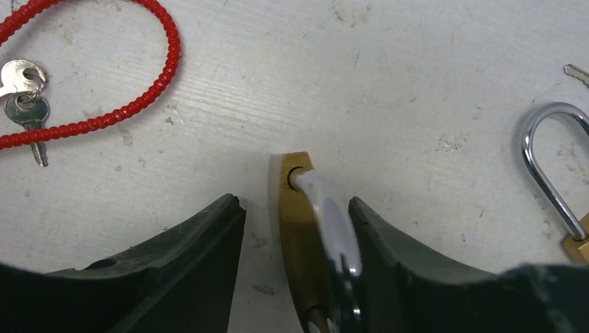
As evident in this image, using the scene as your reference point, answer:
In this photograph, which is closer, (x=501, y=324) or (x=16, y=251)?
(x=501, y=324)

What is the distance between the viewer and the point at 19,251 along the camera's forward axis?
15.3cm

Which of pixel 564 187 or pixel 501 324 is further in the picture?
pixel 564 187

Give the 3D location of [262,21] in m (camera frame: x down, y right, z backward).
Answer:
(-0.070, -0.015, -0.162)

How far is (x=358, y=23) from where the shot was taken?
167mm

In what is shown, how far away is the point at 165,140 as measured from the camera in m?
0.16

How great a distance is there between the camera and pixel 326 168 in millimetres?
168

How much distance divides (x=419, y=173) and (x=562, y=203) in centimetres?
7.9

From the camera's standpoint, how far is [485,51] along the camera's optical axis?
0.18 meters

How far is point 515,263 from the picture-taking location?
0.18 m

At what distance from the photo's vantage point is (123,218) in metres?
0.16

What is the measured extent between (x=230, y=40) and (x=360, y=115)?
73mm

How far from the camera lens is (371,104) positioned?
0.555 ft

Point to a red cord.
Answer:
(173,50)

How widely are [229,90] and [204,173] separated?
4.1 centimetres

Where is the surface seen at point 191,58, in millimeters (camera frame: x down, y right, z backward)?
(-50, -48, -158)

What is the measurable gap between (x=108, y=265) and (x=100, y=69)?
0.373ft

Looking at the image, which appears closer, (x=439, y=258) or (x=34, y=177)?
(x=439, y=258)

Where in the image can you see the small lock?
(290, 229)
